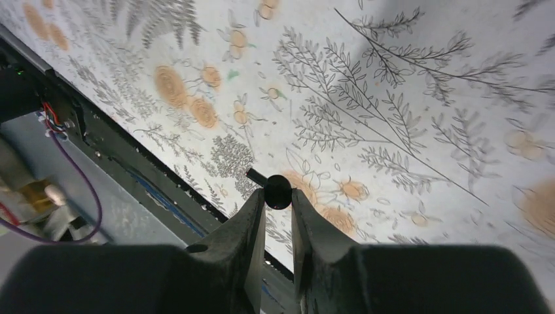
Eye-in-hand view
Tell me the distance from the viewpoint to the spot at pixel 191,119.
~0.264 metres
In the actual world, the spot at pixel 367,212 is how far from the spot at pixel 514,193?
~0.088 metres
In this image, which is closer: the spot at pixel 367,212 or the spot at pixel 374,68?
The spot at pixel 374,68
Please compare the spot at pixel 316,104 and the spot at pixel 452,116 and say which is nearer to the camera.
The spot at pixel 452,116
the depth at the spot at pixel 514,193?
~0.150 metres
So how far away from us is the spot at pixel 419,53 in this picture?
~0.139 metres
